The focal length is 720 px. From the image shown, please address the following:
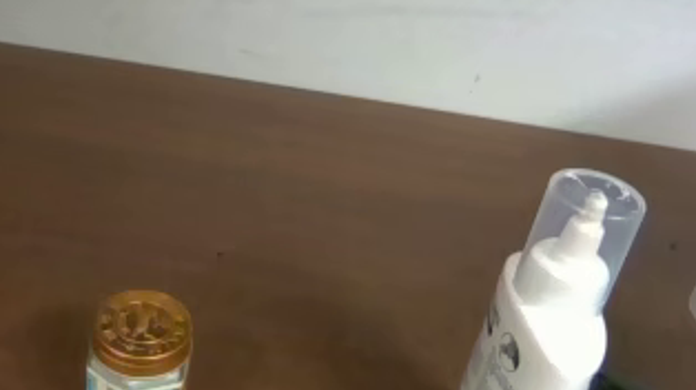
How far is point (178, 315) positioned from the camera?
0.927 ft

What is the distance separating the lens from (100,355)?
0.26m

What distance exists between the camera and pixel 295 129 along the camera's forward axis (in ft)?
1.85

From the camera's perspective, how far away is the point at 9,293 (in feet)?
1.13

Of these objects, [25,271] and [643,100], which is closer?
[25,271]

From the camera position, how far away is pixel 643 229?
533mm

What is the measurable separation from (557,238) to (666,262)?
28.5 cm

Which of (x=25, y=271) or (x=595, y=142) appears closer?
(x=25, y=271)

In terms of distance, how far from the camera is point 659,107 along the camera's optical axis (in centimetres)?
65.3

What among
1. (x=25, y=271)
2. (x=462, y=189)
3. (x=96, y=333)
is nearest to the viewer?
(x=96, y=333)

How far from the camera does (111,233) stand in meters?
0.40

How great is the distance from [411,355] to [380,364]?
0.064 feet

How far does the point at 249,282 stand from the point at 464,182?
21.0 cm

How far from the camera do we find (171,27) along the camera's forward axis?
2.000 ft

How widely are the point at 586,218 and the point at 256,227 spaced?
9.30 inches

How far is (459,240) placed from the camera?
0.47 meters

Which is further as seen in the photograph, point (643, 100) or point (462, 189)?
point (643, 100)

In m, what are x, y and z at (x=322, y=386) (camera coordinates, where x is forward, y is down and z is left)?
(0.340, 0.089, 0.013)

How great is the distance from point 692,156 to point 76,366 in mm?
548

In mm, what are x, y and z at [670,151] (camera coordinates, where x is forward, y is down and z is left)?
(660, -38, -271)

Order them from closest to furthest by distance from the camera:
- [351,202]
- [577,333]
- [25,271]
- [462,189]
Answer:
[577,333] < [25,271] < [351,202] < [462,189]

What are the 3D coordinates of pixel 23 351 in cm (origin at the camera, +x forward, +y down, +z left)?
(31.4, 7.2, 14.9)

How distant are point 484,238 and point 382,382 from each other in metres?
0.16
